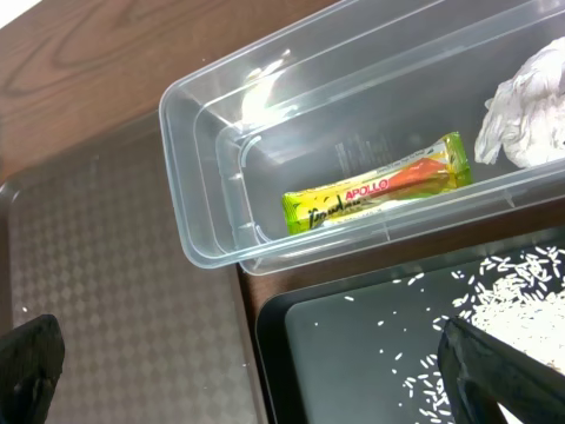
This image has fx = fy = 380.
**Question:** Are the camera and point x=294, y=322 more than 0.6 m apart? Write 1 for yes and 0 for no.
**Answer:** 0

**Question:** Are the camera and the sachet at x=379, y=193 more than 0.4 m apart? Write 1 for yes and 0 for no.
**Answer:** 0

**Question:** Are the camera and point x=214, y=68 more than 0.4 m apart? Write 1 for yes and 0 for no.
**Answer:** 0

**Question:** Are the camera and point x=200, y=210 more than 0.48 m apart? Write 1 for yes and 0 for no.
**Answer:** 0

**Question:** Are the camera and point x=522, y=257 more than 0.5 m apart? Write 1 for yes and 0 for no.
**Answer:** 0

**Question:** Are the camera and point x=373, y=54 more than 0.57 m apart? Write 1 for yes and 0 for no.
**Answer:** 0

